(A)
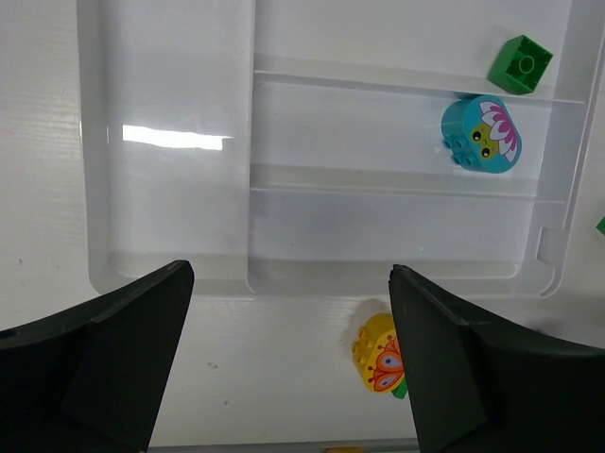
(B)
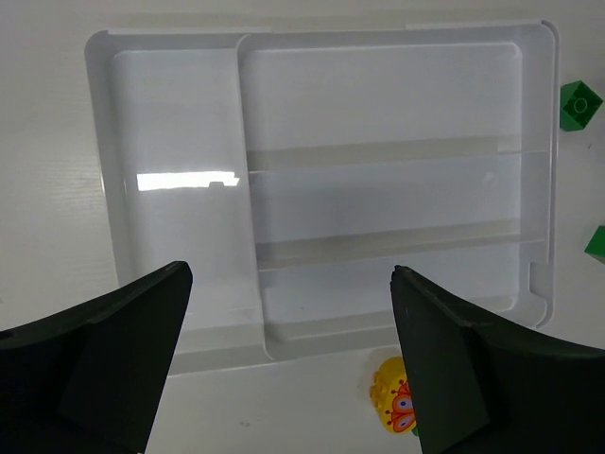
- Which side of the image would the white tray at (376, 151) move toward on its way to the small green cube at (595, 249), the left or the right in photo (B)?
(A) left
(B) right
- B
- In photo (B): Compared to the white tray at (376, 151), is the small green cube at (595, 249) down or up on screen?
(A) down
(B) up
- A
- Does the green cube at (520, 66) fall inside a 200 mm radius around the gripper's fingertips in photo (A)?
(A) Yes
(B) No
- B
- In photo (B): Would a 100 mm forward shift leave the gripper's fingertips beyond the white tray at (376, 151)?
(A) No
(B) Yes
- A
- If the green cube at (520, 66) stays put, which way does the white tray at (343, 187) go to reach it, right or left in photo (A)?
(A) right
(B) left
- A
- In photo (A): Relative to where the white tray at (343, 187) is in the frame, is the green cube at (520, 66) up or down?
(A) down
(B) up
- B
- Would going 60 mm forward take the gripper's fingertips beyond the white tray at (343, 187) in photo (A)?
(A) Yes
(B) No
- B
